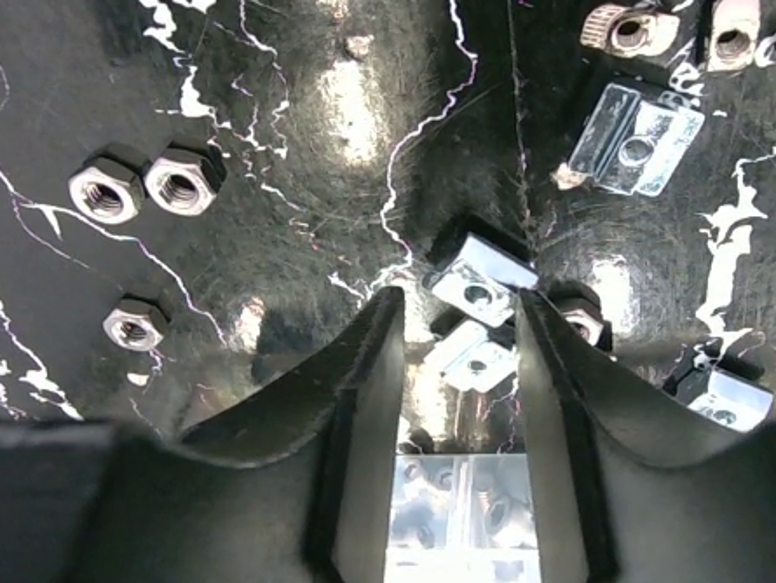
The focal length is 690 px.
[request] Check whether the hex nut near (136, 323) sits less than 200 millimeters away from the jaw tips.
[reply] yes
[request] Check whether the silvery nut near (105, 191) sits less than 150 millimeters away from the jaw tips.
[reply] yes
